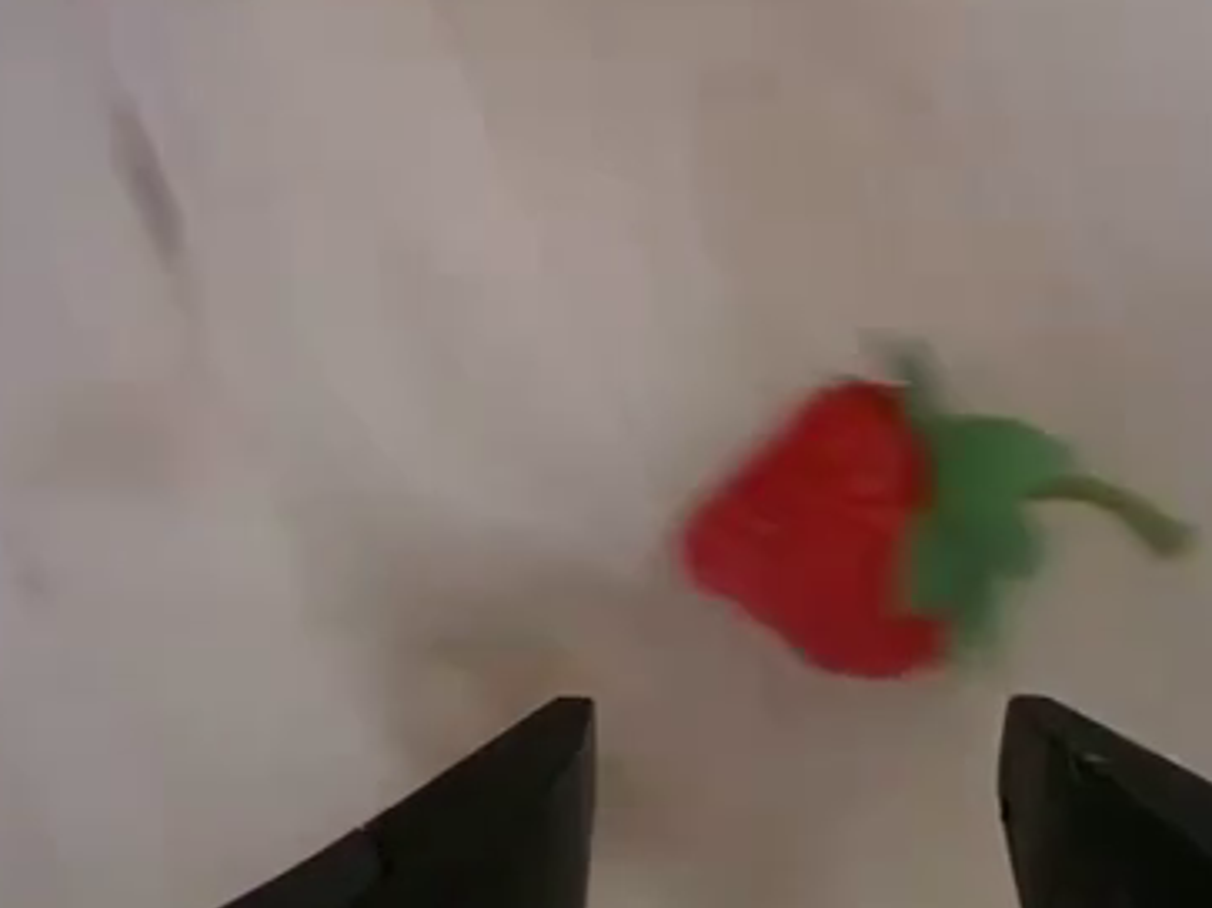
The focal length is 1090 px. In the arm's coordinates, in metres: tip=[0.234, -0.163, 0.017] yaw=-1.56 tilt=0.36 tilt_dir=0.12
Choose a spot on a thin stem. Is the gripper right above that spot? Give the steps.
Thin stem: at (1160, 532)
Going straight down, the gripper lands at: (798, 722)
Error right in the picture ≈ 0.044 m
Error up in the picture ≈ 0.024 m
Picture right, in the arm's axes = (cos(yaw), sin(yaw)) = (cos(-1.56), sin(-1.56)) = (0.011, -1.000)
Picture up, in the arm's axes = (-sin(yaw), cos(yaw)) = (1.000, 0.011)
Move = error right × picture right + error up × picture up = 0.044 × (0.011, -1.000) + 0.024 × (1.000, 0.011) = (0.024, -0.044) m
Target = tip + move = (0.234, -0.163) + (0.024, -0.044) = (0.258, -0.207) m
Length of the move = √(0.024² + (-0.044)²) = 0.050 m
Lined up (within 0.02 m)? 0.050 ≥ 0.02, so no
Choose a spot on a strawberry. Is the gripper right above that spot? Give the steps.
Strawberry: at (866, 532)
Going straight down, the gripper lands at: (798, 722)
Error right in the picture ≈ 0.007 m
Error up in the picture ≈ 0.023 m
Picture right, in the arm's axes = (cos(yaw), sin(yaw)) = (cos(-1.56), sin(-1.56)) = (0.011, -1.000)
Picture up, in the arm's axes = (-sin(yaw), cos(yaw)) = (1.000, 0.011)
Move = error right × picture right + error up × picture up = 0.007 × (0.011, -1.000) + 0.023 × (1.000, 0.011) = (0.023, -0.007) m
Target = tip + move = (0.234, -0.163) + (0.023, -0.007) = (0.257, -0.170) m
Length of the move = √(0.023² + (-0.007)²) = 0.024 m
Lined up (within 0.02 m)? 0.024 ≥ 0.02, so no
